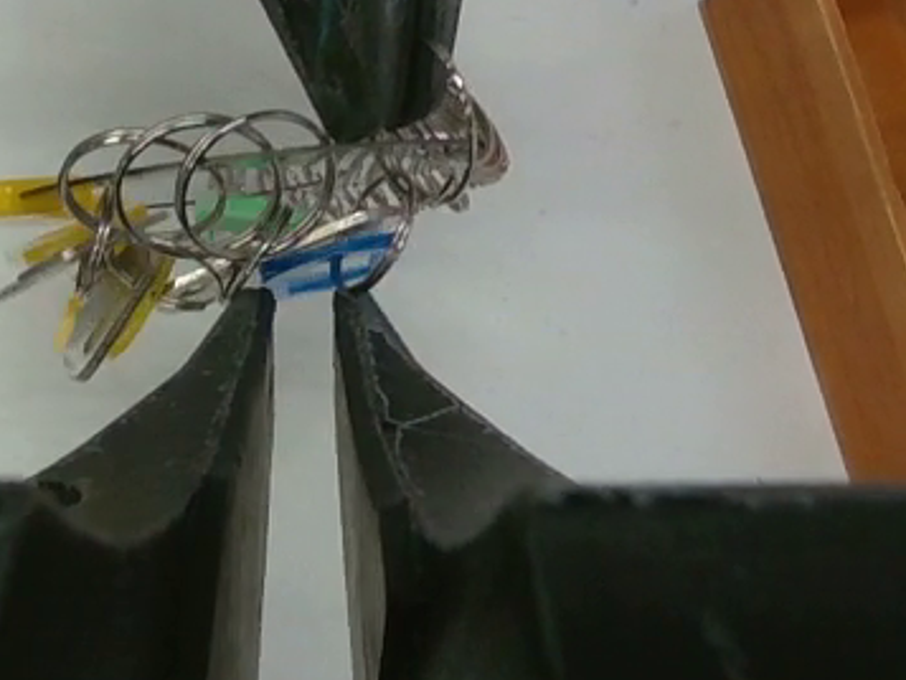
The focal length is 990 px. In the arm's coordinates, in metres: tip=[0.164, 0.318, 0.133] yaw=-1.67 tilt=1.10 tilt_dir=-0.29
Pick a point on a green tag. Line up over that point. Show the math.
Green tag: at (242, 206)
Where the gripper would land: (304, 305)
Offset right in the picture: about -0.015 m
Offset up in the picture: about 0.012 m
Picture right, in the arm's axes = (cos(yaw), sin(yaw)) = (cos(-1.67), sin(-1.67)) = (-0.099, -0.995)
Picture up, in the arm's axes = (-sin(yaw), cos(yaw)) = (0.995, -0.099)
Move = offset right * picture right + offset up * picture up = -0.015 * (-0.099, -0.995) + 0.012 * (0.995, -0.099) = (0.013, 0.014) m
New position = tip + move = (0.164, 0.318) + (0.013, 0.014) = (0.177, 0.332) m
Length of the move = sqrt(0.013^2 + 0.014^2) = 0.019 m
Lined up before the move (within 0.02 m)? 0.019 < 0.02, so yes
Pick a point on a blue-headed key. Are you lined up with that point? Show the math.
Blue-headed key: at (333, 262)
Where the gripper would land: (304, 305)
Offset right in the picture: about -0.001 m
Offset up in the picture: about 0.005 m
Picture right, in the arm's axes = (cos(yaw), sin(yaw)) = (cos(-1.67), sin(-1.67)) = (-0.099, -0.995)
Picture up, in the arm's axes = (-sin(yaw), cos(yaw)) = (0.995, -0.099)
Move = offset right * picture right + offset up * picture up = -0.001 * (-0.099, -0.995) + 0.005 * (0.995, -0.099) = (0.005, 0.001) m
New position = tip + move = (0.164, 0.318) + (0.005, 0.001) = (0.169, 0.319) m
Length of the move = sqrt(0.005^2 + 0.001^2) = 0.005 m
Lined up (within 0.02 m)? 0.005 < 0.02, so yes
